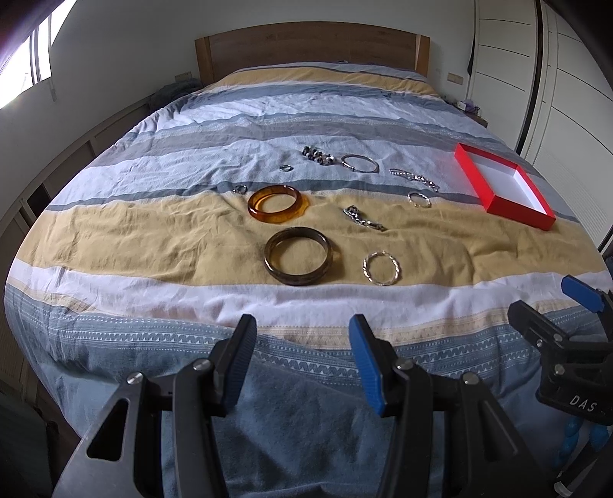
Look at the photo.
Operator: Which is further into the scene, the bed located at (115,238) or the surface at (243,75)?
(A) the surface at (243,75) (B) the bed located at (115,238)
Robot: A
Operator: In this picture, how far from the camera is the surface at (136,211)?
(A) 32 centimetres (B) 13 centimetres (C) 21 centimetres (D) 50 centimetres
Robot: A
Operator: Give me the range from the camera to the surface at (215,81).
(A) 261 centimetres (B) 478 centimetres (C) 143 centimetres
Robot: C
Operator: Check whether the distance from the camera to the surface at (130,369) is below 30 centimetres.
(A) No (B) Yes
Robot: B
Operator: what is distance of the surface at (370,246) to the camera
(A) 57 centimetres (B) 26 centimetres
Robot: B
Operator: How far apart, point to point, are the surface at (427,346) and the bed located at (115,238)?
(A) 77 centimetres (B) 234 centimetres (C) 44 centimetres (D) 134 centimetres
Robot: C
